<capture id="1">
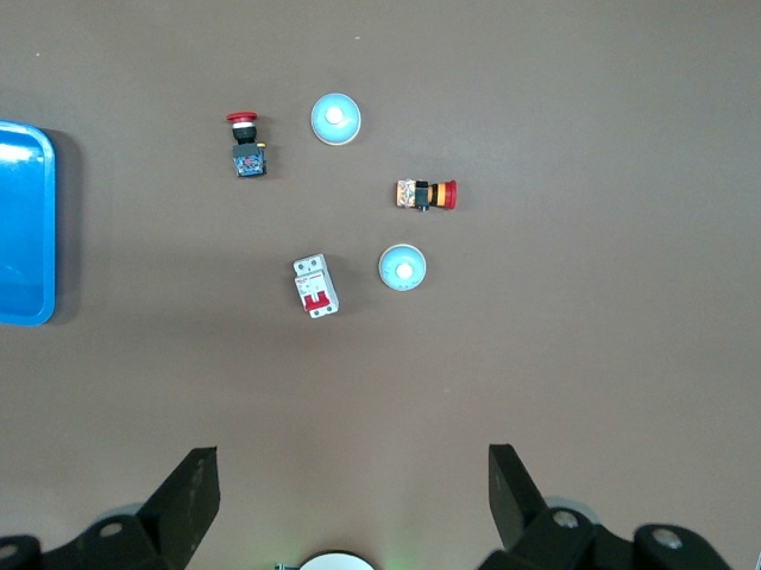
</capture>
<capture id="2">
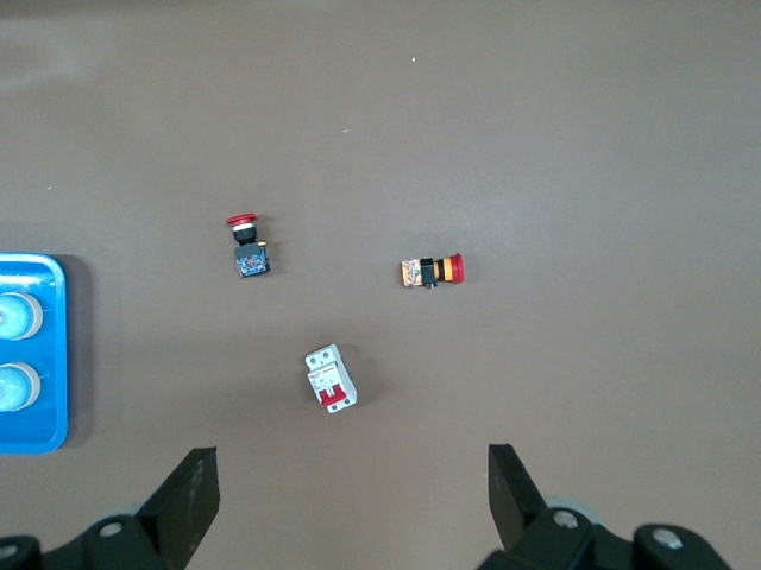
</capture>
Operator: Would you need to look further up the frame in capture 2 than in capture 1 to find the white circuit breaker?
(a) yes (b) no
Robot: b
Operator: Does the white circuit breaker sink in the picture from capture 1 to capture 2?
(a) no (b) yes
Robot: b
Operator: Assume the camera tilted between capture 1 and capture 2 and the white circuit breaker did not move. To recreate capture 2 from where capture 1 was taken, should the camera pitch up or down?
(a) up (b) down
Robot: a
